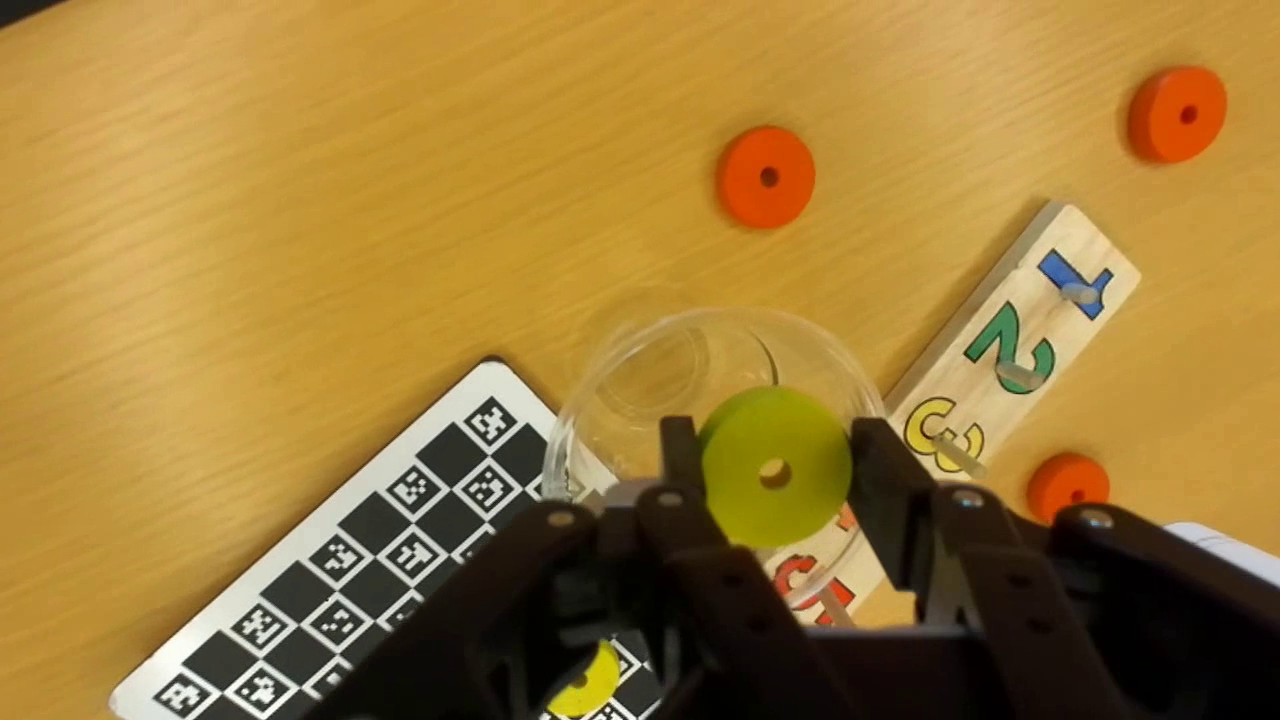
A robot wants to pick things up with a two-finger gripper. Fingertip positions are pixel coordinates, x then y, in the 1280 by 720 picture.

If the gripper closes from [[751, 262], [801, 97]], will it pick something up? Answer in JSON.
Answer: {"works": true}

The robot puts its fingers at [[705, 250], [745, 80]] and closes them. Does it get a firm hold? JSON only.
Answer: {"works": false, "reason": "slips"}

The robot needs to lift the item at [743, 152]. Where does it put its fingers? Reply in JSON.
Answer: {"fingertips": [[746, 252], [776, 96]]}

